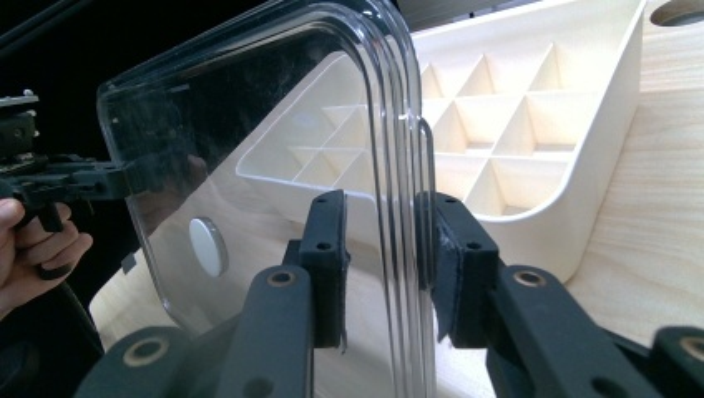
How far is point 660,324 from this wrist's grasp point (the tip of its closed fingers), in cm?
15.5

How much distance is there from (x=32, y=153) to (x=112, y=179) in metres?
0.112

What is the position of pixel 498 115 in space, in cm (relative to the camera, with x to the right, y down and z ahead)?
(11.3, -6.4, 27.7)

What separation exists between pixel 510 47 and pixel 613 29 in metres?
0.071

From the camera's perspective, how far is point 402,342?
0.318 feet

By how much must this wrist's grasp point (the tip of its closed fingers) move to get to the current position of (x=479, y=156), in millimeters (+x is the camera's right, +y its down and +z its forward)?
(72, -33, 117)

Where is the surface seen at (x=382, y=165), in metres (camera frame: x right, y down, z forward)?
(0.008, -0.008, 0.088)

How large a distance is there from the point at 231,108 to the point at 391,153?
0.115m

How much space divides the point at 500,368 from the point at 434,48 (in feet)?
1.075

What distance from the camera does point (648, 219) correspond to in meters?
0.202

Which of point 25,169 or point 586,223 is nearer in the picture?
point 586,223

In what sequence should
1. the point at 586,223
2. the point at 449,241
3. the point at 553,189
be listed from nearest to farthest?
the point at 449,241
the point at 586,223
the point at 553,189

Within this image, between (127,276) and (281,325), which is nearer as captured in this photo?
(281,325)

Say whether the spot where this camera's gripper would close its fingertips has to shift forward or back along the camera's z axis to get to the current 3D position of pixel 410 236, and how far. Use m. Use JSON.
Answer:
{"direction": "back", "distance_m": 0.021}

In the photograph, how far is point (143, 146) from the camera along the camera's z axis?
247 mm

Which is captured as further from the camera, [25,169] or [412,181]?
[25,169]

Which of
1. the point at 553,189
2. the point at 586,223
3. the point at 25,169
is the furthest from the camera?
the point at 25,169

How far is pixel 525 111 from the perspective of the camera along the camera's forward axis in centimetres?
25.6

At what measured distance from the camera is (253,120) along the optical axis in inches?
6.64

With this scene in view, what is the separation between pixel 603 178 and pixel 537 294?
189mm

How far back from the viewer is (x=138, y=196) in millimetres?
280

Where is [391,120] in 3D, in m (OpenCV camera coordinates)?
(0.009, -0.019, 0.086)

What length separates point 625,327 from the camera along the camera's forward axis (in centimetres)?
17.3

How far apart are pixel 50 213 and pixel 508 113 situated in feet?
1.226

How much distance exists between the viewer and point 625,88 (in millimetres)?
214

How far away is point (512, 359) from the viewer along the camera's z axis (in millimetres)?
65

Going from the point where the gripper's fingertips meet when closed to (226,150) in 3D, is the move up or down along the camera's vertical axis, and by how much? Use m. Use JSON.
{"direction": "up", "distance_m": 0.032}
